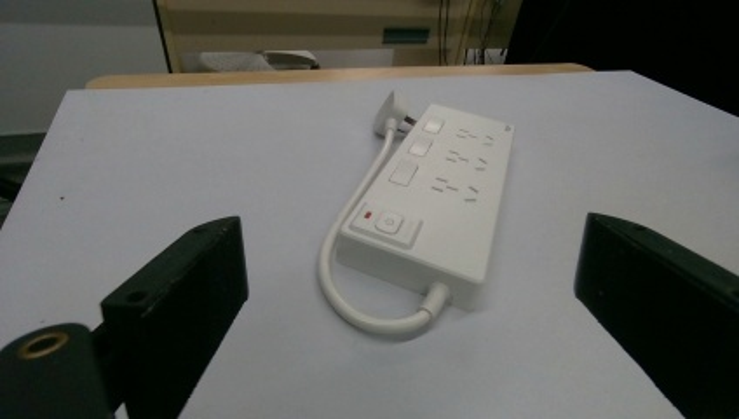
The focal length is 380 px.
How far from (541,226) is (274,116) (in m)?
0.260

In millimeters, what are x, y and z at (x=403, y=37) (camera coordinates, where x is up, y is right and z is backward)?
(708, 138, -1552)

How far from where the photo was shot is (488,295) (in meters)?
0.225

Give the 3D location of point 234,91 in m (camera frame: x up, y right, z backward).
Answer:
(0.126, -0.145, -0.404)

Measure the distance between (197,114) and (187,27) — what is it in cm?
112.8

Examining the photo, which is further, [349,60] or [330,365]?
[349,60]

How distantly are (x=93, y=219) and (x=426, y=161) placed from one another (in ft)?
0.749

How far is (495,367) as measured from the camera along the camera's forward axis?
7.43 inches

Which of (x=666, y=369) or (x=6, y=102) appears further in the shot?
(x=6, y=102)

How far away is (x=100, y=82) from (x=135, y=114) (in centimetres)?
14.2

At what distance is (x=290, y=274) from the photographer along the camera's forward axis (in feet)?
0.726

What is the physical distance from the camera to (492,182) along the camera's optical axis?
277mm

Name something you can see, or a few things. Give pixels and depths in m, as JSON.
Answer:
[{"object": "plug", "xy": [396, 114], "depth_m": 0.344}]

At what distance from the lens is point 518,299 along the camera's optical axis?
0.225 metres

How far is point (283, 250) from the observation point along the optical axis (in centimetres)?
23.5

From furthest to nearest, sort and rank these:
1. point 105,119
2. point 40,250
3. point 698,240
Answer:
point 105,119, point 698,240, point 40,250

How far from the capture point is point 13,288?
194 millimetres

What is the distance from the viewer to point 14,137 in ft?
3.898
